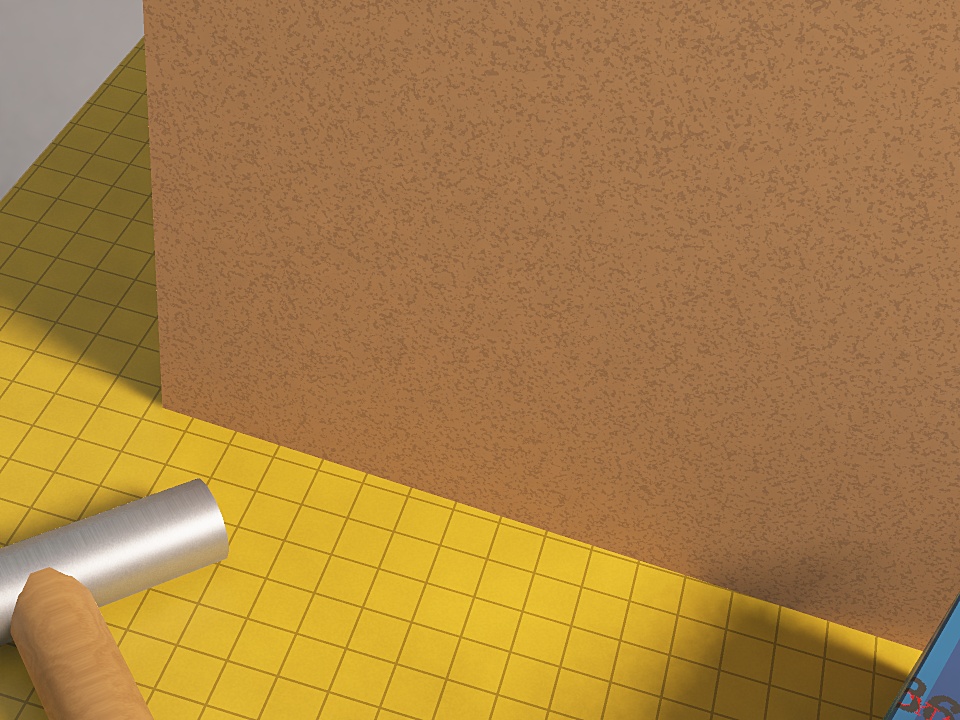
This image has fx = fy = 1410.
Q1. What distance is there between the spot at 427,160 and the spot at 426,476 in m? Round it. Tell me briefly.
A1. roughly 0.13 m

Q2. I'd like the distance from the camera to the spot at 426,476. (in m) Round it. Tell me briefly.
A2. I'd say 0.47 m.

Q3. The spot at 915,467 to the spot at 171,496, how far in m? Round it. Tell me briefly.
A3. Roughly 0.22 m.

Q4. does the camera sit more than 1 m from the spot at 171,496
Answer yes or no.
A4. no

Q5. Please give distance of the spot at 363,467 from the spot at 30,96. (in m) Round it. Tell me briefly.
A5. 1.41 m or so.

Q6. Please tell me whether the spot at 915,467 or the spot at 363,467 is farther from the camera. Tell me briefly.
A6. It's the spot at 363,467.

